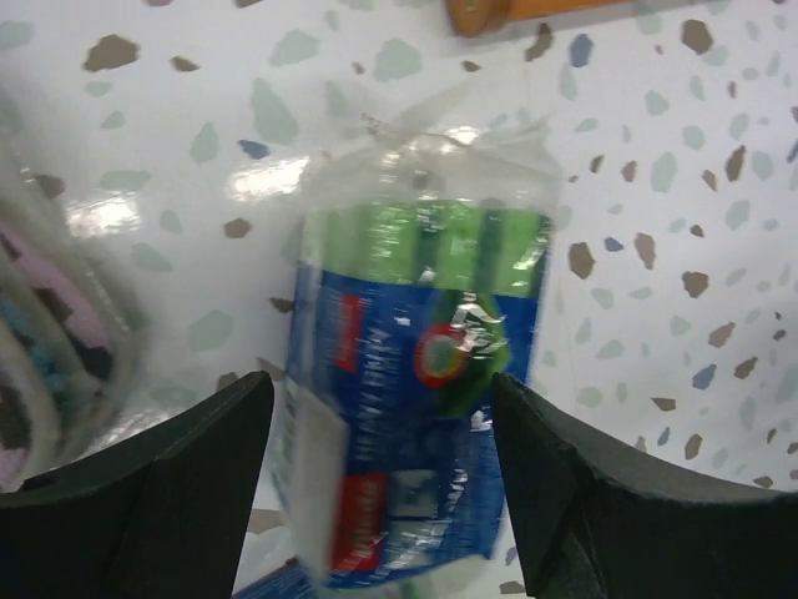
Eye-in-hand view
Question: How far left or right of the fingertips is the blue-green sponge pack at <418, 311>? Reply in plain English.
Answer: Roughly 1.1 centimetres right.

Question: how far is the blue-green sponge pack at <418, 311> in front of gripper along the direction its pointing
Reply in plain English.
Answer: 1.0 centimetres or so.

